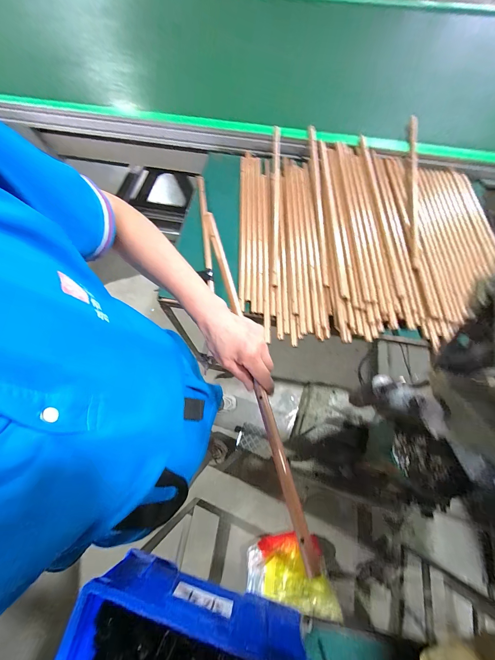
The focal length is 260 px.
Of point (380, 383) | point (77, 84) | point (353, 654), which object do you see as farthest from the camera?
point (77, 84)

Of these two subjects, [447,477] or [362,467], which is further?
[362,467]

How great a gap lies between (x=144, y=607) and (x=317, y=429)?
2.805 ft

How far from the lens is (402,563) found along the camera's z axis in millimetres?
1029

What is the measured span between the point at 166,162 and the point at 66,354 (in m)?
1.18

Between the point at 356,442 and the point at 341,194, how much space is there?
93.2cm

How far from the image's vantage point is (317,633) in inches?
18.82

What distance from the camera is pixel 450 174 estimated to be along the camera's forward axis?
86.4cm

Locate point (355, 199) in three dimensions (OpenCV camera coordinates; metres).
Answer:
(0.381, -0.458, 0.927)

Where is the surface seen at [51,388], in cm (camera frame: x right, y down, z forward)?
(-13.9, 4.1, 18.7)

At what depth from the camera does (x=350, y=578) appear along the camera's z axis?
103.7 cm

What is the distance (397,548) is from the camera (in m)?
1.05

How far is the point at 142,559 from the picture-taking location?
0.49 m

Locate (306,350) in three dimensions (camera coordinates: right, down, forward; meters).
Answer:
(0.336, 0.117, 1.490)

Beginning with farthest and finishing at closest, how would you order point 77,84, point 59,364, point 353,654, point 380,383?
point 77,84 → point 353,654 → point 380,383 → point 59,364

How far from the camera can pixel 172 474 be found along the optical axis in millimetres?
362

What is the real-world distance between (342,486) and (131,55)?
2087 mm

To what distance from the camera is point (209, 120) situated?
2.996 feet

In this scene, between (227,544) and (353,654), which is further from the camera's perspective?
(227,544)

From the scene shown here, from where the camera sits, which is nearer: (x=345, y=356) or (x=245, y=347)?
(x=245, y=347)

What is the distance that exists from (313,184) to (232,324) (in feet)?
2.35

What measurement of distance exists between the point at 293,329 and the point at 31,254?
0.53m

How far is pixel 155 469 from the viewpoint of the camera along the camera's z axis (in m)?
0.31
